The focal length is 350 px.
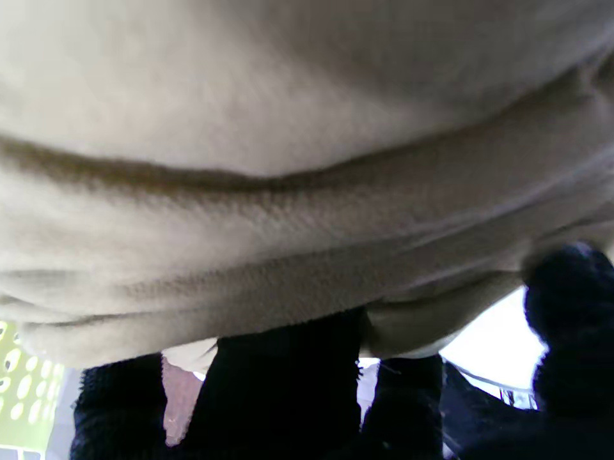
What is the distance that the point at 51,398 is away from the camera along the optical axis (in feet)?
0.94

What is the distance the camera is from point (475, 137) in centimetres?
6.8

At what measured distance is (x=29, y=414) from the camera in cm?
26.2

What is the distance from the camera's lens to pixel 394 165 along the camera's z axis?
68 mm

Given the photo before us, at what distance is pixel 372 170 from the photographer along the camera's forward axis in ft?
0.22

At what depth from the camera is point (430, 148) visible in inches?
2.68

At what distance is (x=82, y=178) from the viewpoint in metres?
0.06
